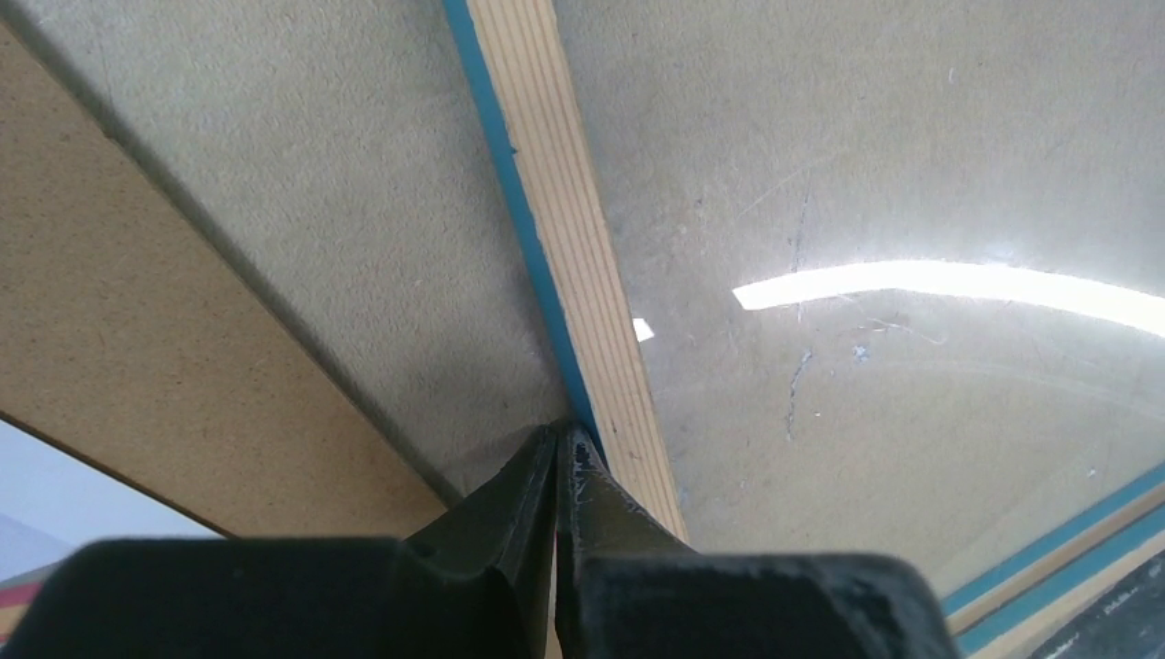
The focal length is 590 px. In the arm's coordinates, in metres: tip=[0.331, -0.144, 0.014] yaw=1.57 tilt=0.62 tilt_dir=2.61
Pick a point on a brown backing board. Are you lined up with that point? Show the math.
Brown backing board: pixel (155, 371)
Going straight down, the gripper lands at: (557, 430)
Offset right in the image ~ -0.080 m
Offset up in the image ~ 0.028 m
Image right, in the arm's axes = (cos(yaw), sin(yaw)) = (cos(1.57), sin(1.57)) = (0.001, 1.000)
Image up, in the arm's axes = (-sin(yaw), cos(yaw)) = (-1.000, 0.001)
Move = offset right * image right + offset up * image up = -0.080 * (0.001, 1.000) + 0.028 * (-1.000, 0.001) = (-0.028, -0.080) m
Goal = tip + move = (0.331, -0.144) + (-0.028, -0.080) = (0.303, -0.224) m
Distance to move = sqrt((-0.028)**2 + (-0.080)**2) = 0.085 m
Lined up (within 0.02 m)? 0.085 >= 0.02, so no
